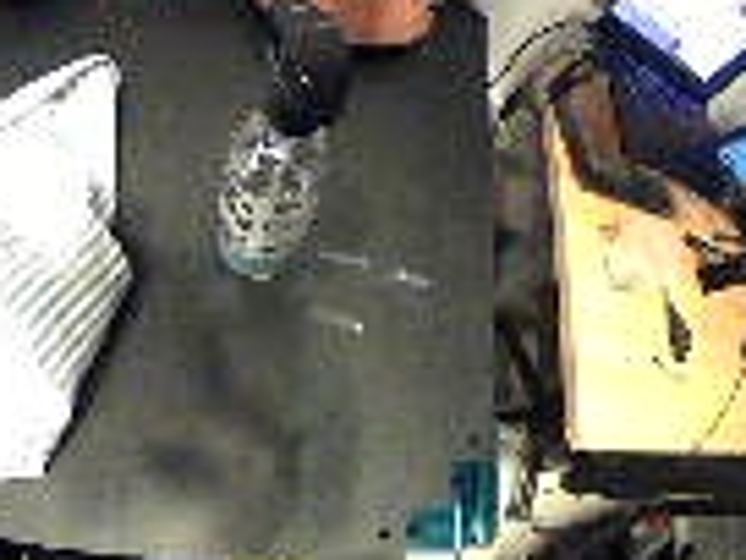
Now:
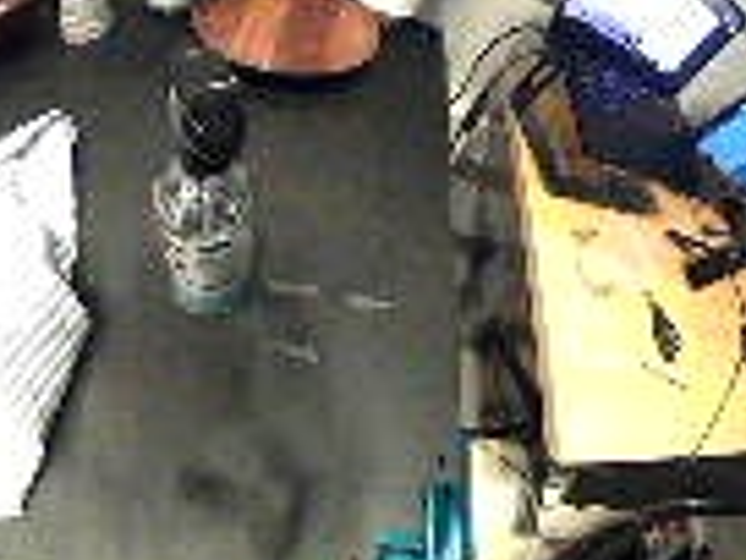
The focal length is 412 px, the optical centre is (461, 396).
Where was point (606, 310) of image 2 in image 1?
[625, 305]
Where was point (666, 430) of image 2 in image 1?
[672, 426]
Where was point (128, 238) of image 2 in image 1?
[172, 193]
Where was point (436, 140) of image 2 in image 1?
[482, 124]
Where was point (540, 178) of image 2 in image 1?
[572, 172]
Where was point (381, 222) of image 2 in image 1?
[425, 200]
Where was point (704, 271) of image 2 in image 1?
[717, 276]
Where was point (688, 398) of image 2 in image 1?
[694, 396]
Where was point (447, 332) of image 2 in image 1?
[483, 314]
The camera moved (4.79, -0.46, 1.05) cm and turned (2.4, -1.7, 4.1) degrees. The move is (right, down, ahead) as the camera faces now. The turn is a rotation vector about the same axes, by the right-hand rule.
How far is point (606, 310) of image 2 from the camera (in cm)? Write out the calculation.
Match in image 1: (625, 305)
Lens distortion: too large to triangulate
Estimated depth: about 60.9 cm
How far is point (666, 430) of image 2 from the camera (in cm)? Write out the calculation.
Match in image 1: (672, 426)
Lens distortion: too large to triangulate
Estimated depth: about 61.6 cm
